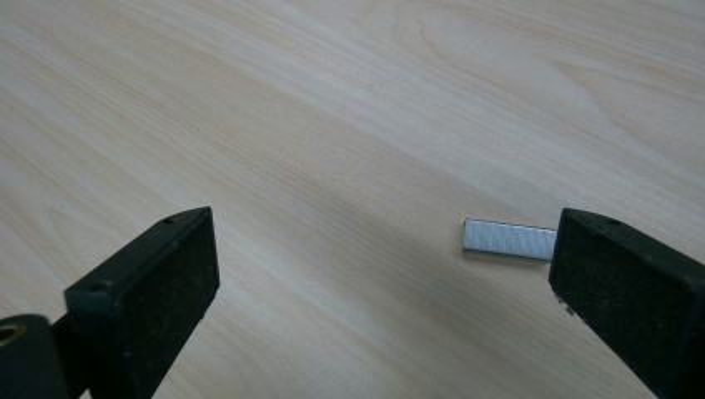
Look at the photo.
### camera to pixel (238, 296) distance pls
The distance from the camera to pixel (238, 296) comes out to 0.169 metres.

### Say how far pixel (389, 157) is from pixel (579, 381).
Going straight from pixel (389, 157) to pixel (579, 381) covers 0.116 metres.

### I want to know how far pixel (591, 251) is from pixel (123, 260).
The segment joining pixel (591, 251) and pixel (123, 260) has a length of 0.096 metres.

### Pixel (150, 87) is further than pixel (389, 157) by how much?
With pixel (389, 157) set to zero depth, pixel (150, 87) sits at 0.042 metres.

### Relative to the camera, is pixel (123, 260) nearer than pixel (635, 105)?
Yep

